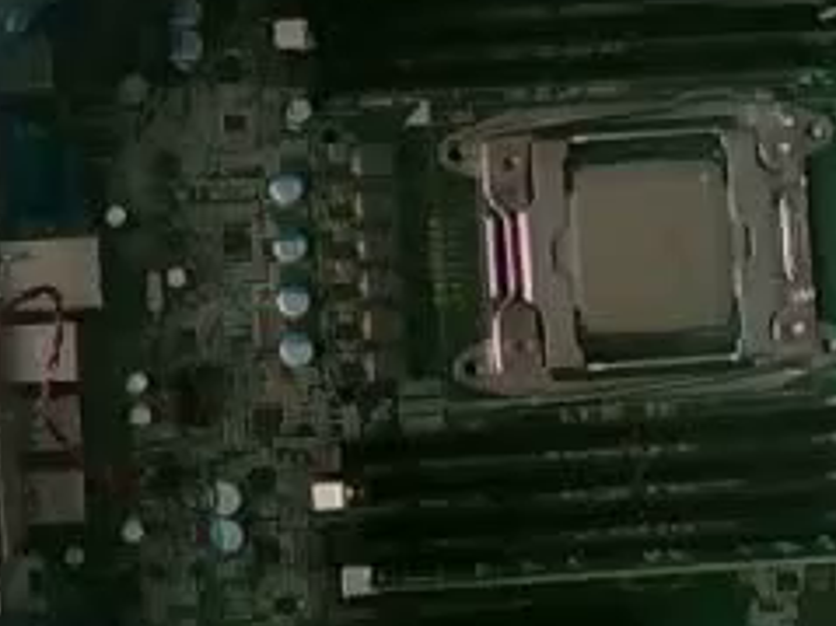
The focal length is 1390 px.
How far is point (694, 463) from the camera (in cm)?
35.5
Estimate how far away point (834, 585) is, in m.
0.358
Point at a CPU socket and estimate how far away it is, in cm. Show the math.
Location: (645, 229)
Endpoints: (486, 256), (810, 232)
Span in the image = √((810 - 486)² + (256 - 232)²) = 325 px
True span ≈ 8.4 cm
Depth = focal length × true span / span in the image = 1390 × 8.4 / 325 = 35.9 cm
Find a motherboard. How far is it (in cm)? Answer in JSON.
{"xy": [592, 386], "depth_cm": 35.6}
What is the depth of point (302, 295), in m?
0.349
